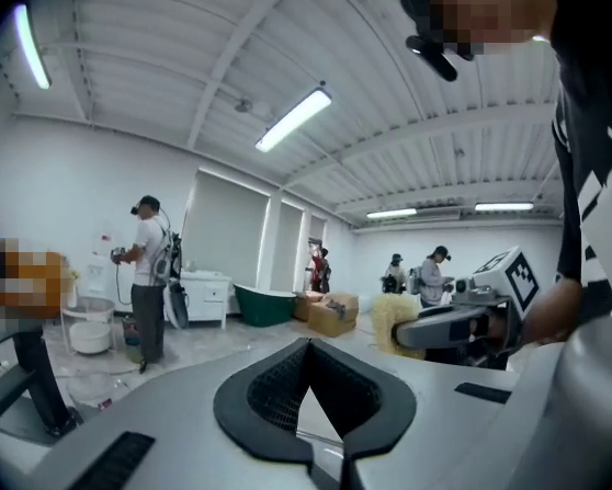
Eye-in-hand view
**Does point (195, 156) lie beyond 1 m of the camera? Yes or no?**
Yes.

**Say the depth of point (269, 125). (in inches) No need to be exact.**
78 in.

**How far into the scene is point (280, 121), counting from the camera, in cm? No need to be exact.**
158 cm.

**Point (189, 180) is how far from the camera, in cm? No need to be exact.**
239 cm.

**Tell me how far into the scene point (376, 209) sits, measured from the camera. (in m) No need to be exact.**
4.23 m.

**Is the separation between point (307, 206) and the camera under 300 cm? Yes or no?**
No.

